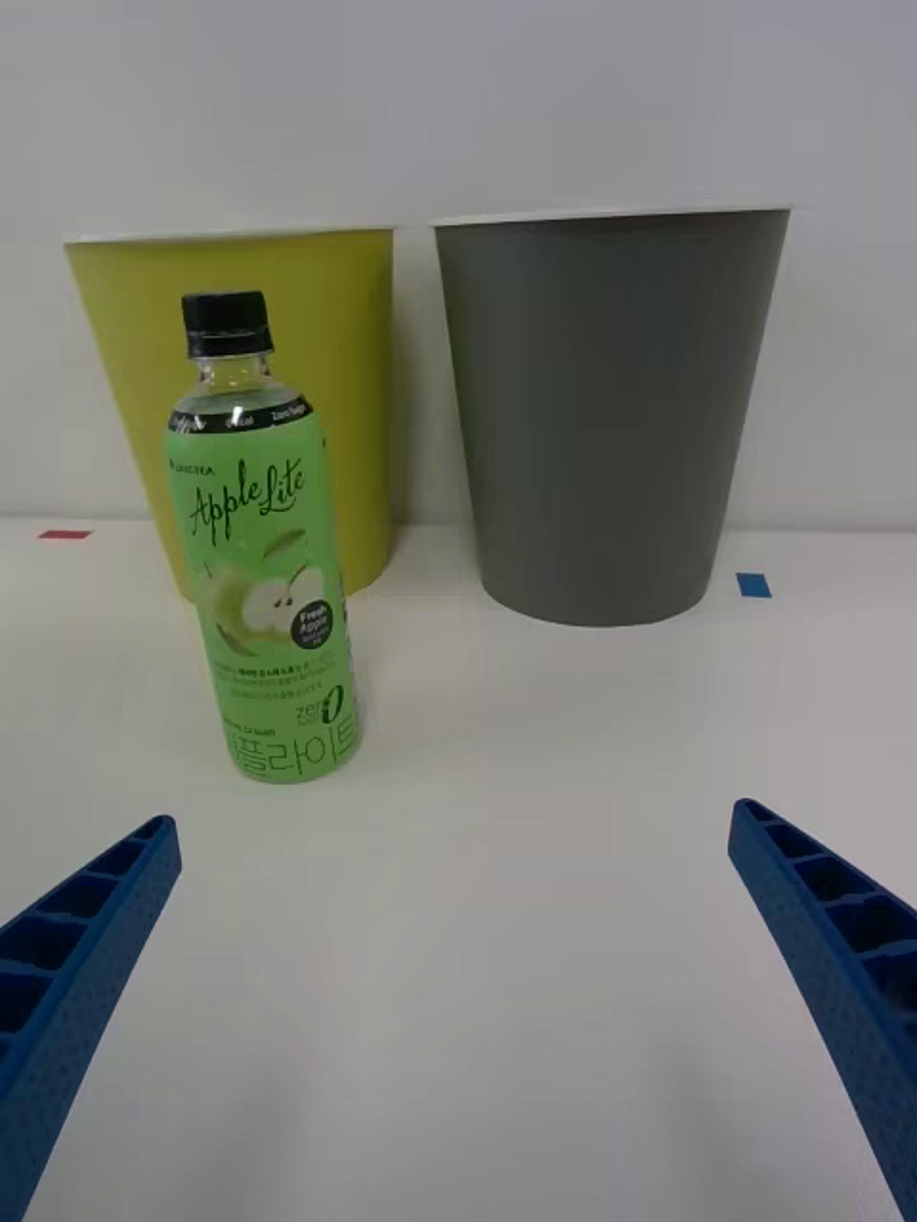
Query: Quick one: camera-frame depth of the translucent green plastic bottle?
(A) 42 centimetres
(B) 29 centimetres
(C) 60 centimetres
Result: B
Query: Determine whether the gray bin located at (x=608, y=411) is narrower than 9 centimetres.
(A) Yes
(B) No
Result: B
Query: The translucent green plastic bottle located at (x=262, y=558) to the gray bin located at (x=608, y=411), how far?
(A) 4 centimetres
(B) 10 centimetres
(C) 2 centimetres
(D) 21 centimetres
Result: D
